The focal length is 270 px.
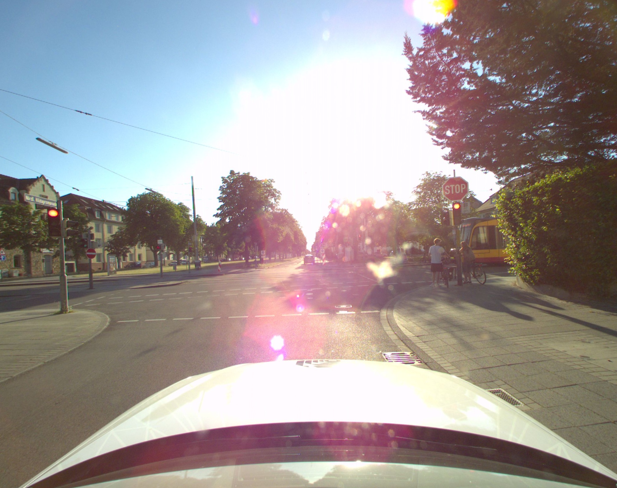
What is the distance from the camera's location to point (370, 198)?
34922 millimetres

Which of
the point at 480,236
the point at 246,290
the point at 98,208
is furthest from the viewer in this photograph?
the point at 98,208

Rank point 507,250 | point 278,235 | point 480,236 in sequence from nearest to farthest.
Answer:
1. point 507,250
2. point 480,236
3. point 278,235

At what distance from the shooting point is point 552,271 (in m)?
6.72

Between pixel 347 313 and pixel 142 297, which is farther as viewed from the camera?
pixel 142 297

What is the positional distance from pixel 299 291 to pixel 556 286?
26.4ft

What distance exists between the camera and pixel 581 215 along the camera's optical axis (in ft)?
18.2

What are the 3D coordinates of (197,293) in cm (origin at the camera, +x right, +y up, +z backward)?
(-478, -213, -1185)

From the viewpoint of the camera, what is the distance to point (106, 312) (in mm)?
8513

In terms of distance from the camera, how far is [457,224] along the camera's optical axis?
19.4m

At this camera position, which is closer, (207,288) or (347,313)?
(347,313)

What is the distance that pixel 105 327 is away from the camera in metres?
6.29

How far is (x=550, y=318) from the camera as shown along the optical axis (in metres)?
4.99

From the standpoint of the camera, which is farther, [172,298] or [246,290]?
[246,290]

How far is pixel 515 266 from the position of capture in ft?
27.2

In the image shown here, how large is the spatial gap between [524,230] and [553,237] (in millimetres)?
701

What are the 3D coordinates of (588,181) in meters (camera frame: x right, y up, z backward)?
(5.62, 1.23, -5.43)

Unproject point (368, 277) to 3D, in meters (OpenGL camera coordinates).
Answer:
(3.34, -1.85, -15.03)

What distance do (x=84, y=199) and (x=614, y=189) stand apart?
278 feet

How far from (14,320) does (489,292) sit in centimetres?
1315

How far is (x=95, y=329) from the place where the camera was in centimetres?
611

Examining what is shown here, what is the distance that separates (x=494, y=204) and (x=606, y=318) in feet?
15.5

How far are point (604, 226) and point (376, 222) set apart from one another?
88.3ft
